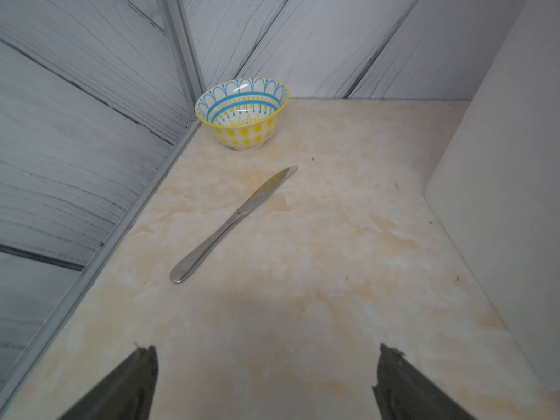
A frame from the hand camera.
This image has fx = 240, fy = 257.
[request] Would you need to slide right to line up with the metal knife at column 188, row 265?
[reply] No.
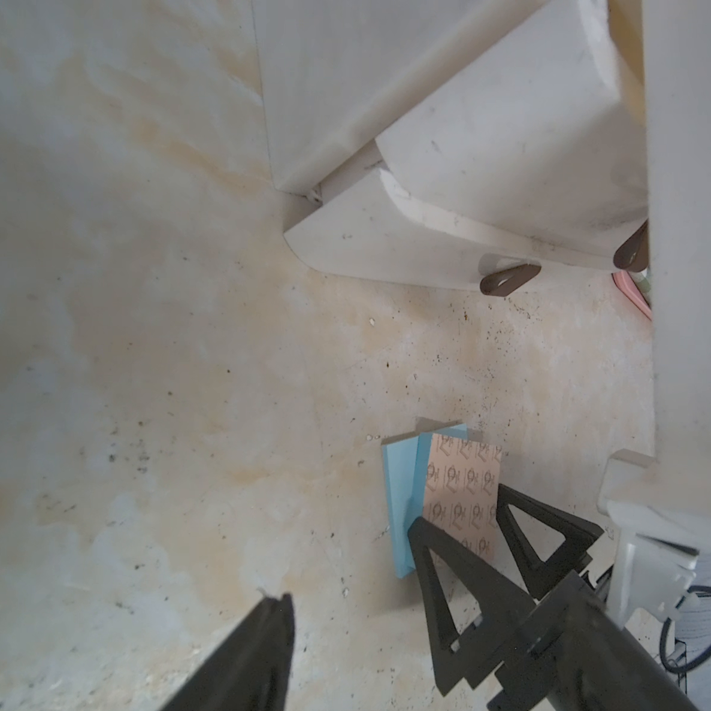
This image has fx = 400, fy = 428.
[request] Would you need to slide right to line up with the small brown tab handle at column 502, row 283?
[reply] Yes.
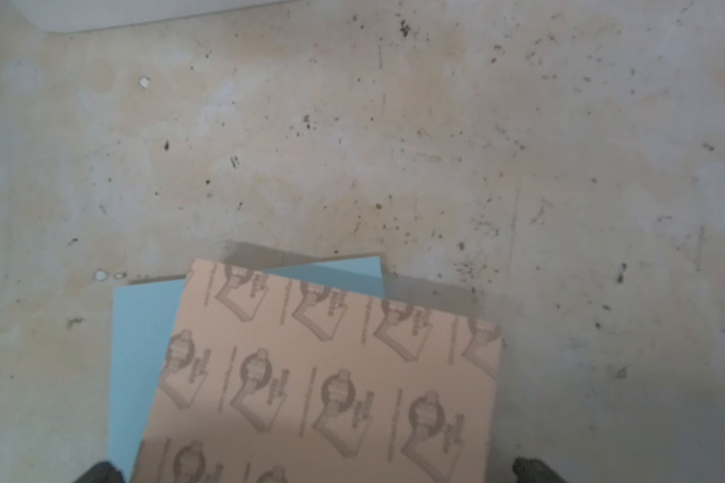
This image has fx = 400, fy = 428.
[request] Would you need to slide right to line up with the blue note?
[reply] No.
